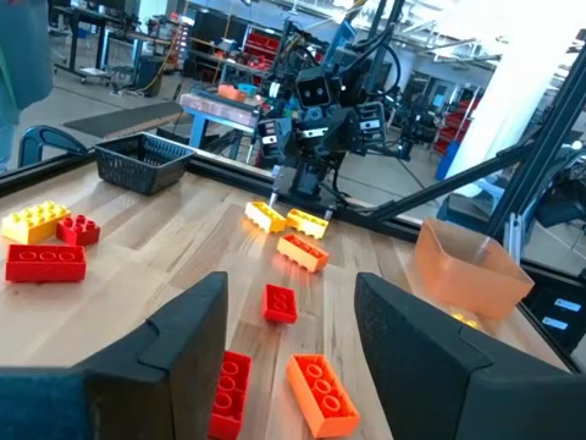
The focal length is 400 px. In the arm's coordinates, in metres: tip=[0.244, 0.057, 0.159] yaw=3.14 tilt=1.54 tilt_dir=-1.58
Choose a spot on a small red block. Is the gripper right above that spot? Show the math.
Small red block: pixel (77, 230)
Going straight down, the gripper lands: below the picture
Error right in the picture ≈ -0.176 m
Error up in the picture ≈ 0.300 m
Picture right, in the arm's axes = (cos(yaw), sin(yaw)) = (cos(3.14), sin(3.14)) = (-1.000, 0.002)
Picture up, in the arm's axes = (-sin(yaw), cos(yaw)) = (-0.002, -1.000)
Move = error right × picture right + error up × picture up = -0.176 × (-1.000, 0.002) + 0.300 × (-0.002, -1.000) = (0.175, -0.300) m
Target = tip + move = (0.244, 0.057) + (0.175, -0.300) = (0.419, -0.243) m
Length of the move = √(0.175² + (-0.300)²) = 0.347 m
Lined up (within 0.02 m)? 0.347 ≥ 0.02, so no
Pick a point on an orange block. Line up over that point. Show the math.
Orange block: pixel (331, 416)
Going straight down, the gripper lands: below the picture
Error right in the picture ≈ 0.084 m
Error up in the picture ≈ 0.119 m
Picture right, in the arm's axes = (cos(yaw), sin(yaw)) = (cos(3.14), sin(3.14)) = (-1.000, 0.002)
Picture up, in the arm's axes = (-sin(yaw), cos(yaw)) = (-0.002, -1.000)
Move = error right × picture right + error up × picture up = 0.084 × (-1.000, 0.002) + 0.119 × (-0.002, -1.000) = (-0.084, -0.119) m
Target = tip + move = (0.244, 0.057) + (-0.084, -0.119) = (0.160, -0.062) m
Length of the move = √((-0.084)² + (-0.119)²) = 0.146 m
Already lined up (within 0.02 m)? 0.146 ≥ 0.02, so no
